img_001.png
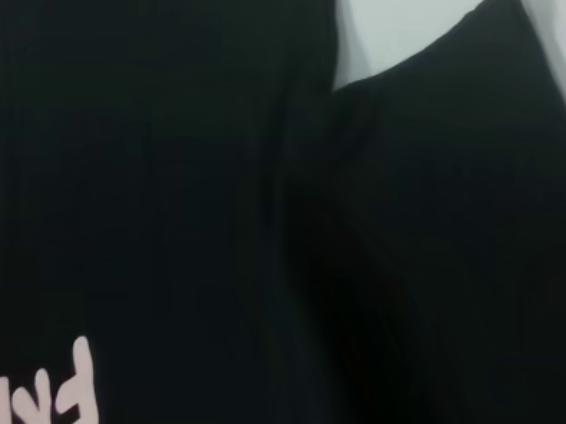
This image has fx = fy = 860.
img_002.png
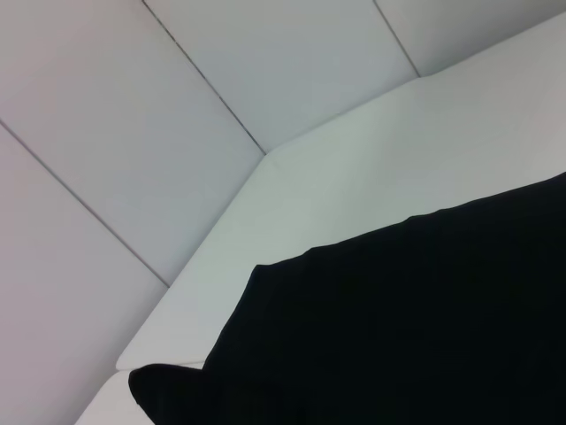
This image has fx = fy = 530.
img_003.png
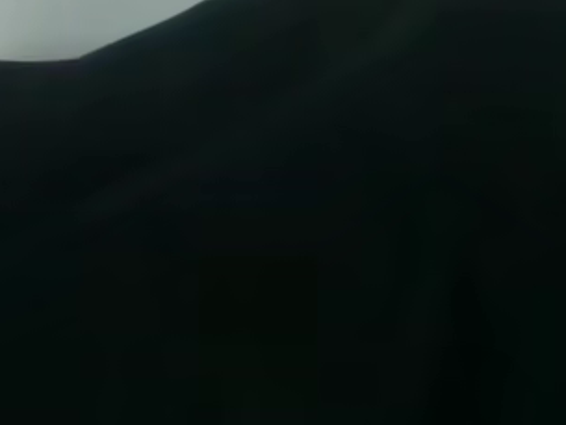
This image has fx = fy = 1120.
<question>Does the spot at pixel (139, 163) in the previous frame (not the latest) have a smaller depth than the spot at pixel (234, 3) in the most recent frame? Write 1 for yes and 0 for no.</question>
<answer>0</answer>
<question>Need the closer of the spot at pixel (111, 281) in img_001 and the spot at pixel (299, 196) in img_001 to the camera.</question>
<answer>the spot at pixel (299, 196) in img_001</answer>
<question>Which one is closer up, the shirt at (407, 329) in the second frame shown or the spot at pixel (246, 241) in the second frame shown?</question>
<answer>the shirt at (407, 329) in the second frame shown</answer>
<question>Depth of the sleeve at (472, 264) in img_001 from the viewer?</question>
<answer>249 mm</answer>
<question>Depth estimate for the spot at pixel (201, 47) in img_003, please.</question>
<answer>328 mm</answer>
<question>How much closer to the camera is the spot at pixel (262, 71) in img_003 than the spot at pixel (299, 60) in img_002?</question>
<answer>703 mm</answer>
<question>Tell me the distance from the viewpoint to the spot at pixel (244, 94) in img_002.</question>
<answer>1110 mm</answer>
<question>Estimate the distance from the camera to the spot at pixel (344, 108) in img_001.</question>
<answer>294 mm</answer>
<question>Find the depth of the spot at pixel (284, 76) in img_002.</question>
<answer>1047 mm</answer>
